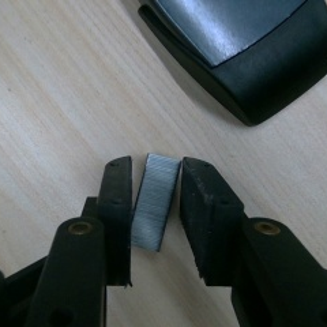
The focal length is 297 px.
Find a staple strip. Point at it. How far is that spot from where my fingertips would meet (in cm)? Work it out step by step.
Where the fingertips would meet: pixel (155, 180), depth: about 11.2 cm
Staple strip: pixel (154, 201), depth: about 9.4 cm
Forward = object depth - fingertip depth = 9.4 - 11.2 = -1.8 cm
Right of the fingertips: about -0.2 cm
Down from the fingertips: about 0.5 cm
Straight-line distance = sqrt(forward^2 + right^2 + down^2) = sqrt((-1.8)^2 + (-0.2)^2 + 0.5^2) = 1.9 cm
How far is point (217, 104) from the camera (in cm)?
11.5
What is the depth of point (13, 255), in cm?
11.9
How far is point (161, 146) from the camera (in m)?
0.12
